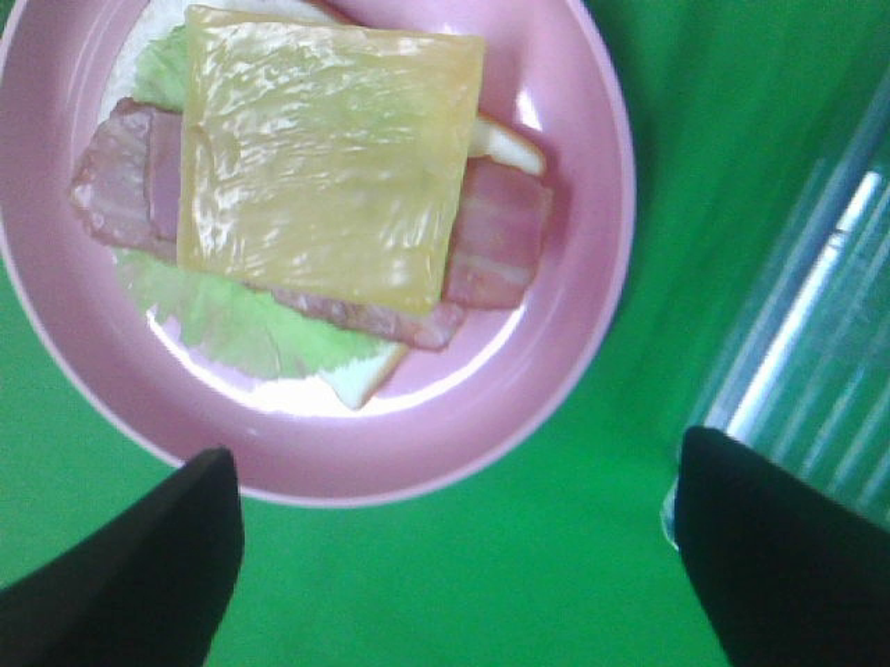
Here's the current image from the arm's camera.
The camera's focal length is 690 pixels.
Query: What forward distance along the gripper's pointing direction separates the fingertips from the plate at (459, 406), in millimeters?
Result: About 114 millimeters.
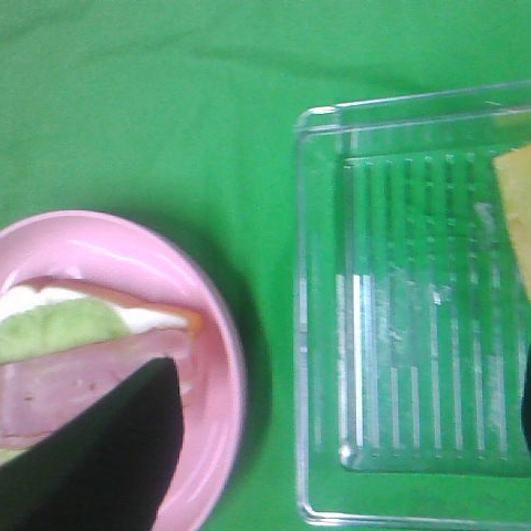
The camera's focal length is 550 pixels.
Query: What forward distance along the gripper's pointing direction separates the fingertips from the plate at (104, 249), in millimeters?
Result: About 213 millimeters.
